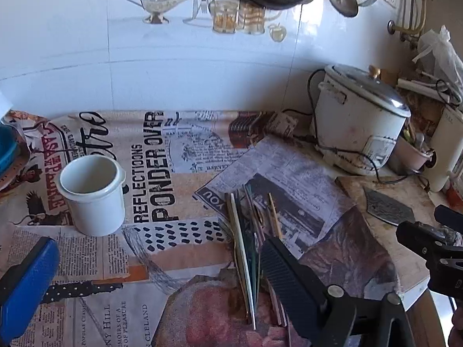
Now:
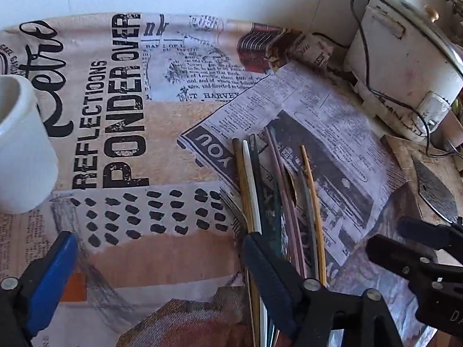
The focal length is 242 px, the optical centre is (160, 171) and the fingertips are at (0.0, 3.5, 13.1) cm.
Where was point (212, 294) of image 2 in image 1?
[217, 272]
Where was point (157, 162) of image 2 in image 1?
[182, 208]
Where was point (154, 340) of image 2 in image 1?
[188, 297]
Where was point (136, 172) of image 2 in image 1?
[170, 213]
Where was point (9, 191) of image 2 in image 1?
[103, 220]
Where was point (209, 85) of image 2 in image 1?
[209, 161]
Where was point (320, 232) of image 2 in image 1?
[281, 240]
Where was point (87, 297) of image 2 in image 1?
[149, 277]
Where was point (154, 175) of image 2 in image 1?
[180, 215]
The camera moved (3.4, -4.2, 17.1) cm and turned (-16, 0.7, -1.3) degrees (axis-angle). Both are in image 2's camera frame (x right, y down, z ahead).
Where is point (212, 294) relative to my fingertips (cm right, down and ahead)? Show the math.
In image 1: (217, 272)
Lens distortion: large, but it mostly cancels out here
With the camera's turn undone = (217, 272) rotated by (16, -0.7, 1.3) degrees = (209, 200)
Shift in y = 200 − 294 = -94 px
Pixels from centre = 200 − 171 = 29 px
Depth = (focal length × move down − pixels from centre × move ahead) / shift = (242 × (-4.2) − 29 × 17.1) / (-94) = (-1016.4 − 495.9) / (-94) = -1512.3 / (-94) = 16.1 cm
Right of the camera ≈ 3.9 cm
Down from the camera ≈ 9.2 cm
Offset = (right, down, depth) − fingertips = (3.9, 9.2, 16.1) − (0.0, 3.5, 13.1) = (3.9, 5.7, 3.0) cm
Between the fingers? no
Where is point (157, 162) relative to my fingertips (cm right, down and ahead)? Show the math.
In image 1: (182, 208)
Lens distortion: small
With the camera's turn undone = (182, 208) rotated by (16, -0.7, 1.3) degrees = (179, 140)
Shift in x = 179 − 157 = 22 px
Pixels from centre = 179 − 160 = 19 px
Depth = (focal length × move right − pixels from centre × move ahead) / shift = (242 × 3.4 − 19 × 17.1) / 22 = (822.8 − 324.9) / 22 = 497.9 / 22 = 22.6 cm
Right of the camera = (x − centre x) × depth / focal length = (157 − 160) × 22.6 / 242 = -0.3 cm
Down from the camera = (y − centre y) × depth / focal length = (162 − 171) × 22.6 / 242 = -0.8 cm
Offset = (right, down, depth) − fingertips = (-0.3, -0.8, 22.6) − (0.0, 3.5, 13.1) = (-0.3, -4.3, 9.5) cm
Between the fingers? no
